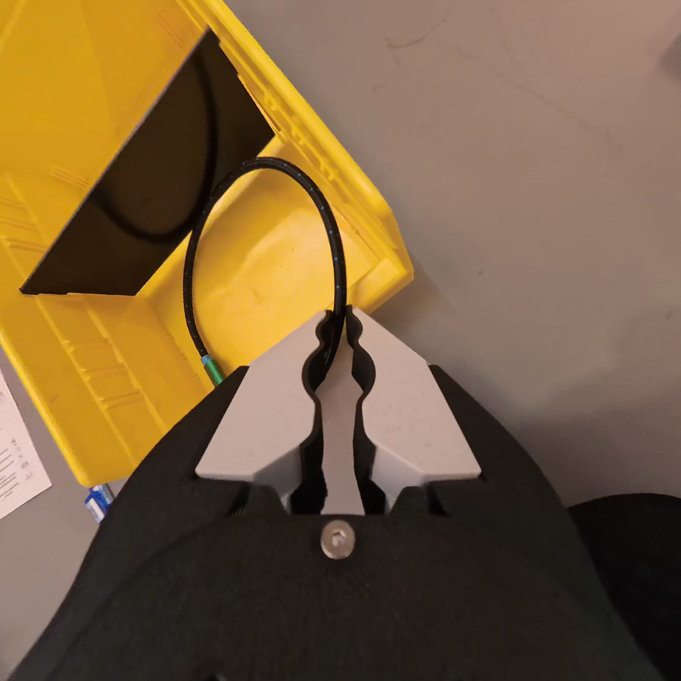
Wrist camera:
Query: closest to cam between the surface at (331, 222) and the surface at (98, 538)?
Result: surface at (98, 538)
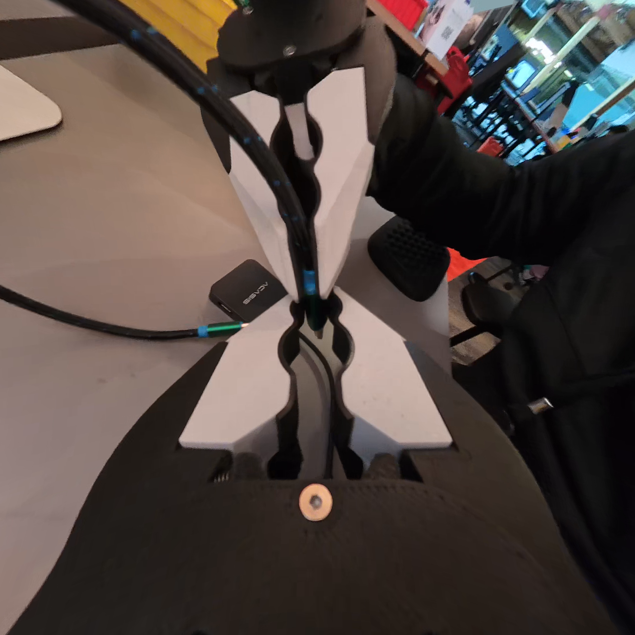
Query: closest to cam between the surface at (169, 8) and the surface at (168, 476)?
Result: surface at (168, 476)
